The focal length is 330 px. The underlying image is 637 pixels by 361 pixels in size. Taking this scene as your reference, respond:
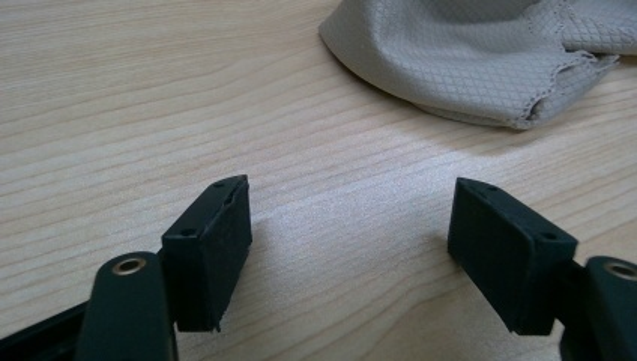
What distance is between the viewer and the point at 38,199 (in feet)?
0.369

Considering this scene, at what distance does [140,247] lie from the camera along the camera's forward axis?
4.11 inches

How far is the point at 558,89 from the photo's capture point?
0.126 m

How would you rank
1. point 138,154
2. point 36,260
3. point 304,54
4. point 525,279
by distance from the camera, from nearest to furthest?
1. point 525,279
2. point 36,260
3. point 138,154
4. point 304,54

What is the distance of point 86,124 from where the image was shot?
0.130 meters

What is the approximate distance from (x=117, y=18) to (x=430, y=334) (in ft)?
0.649

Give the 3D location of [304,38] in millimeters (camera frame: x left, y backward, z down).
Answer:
(7, -157, -69)

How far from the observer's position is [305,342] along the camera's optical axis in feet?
0.298

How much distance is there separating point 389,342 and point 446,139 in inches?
3.05

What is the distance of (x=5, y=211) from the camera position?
4.33 inches

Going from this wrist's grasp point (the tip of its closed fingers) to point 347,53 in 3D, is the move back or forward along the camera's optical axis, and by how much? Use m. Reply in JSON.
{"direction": "forward", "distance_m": 0.025}

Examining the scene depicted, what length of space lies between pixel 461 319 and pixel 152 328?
8.2cm

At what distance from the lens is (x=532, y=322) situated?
65 mm

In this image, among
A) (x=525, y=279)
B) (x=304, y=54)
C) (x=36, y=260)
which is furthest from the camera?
(x=304, y=54)

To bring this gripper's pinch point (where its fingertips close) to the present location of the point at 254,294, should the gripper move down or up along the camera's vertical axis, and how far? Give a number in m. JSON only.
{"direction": "down", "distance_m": 0.026}

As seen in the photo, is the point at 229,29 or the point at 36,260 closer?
the point at 36,260

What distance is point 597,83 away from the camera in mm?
141

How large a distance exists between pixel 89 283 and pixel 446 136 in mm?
133

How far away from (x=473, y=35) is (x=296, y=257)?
0.401 ft

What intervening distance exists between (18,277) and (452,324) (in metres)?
0.131

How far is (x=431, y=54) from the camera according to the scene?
0.136m

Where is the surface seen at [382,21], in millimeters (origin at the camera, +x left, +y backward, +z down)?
(-24, -124, -61)

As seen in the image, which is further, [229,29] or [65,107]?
[229,29]

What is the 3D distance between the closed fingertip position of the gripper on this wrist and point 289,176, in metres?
0.023

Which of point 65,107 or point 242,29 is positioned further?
point 242,29

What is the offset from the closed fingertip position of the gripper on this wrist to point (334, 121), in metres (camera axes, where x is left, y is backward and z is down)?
(0.003, -0.018, -0.031)

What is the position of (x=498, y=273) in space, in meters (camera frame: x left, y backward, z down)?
(-0.039, -0.071, 0.020)
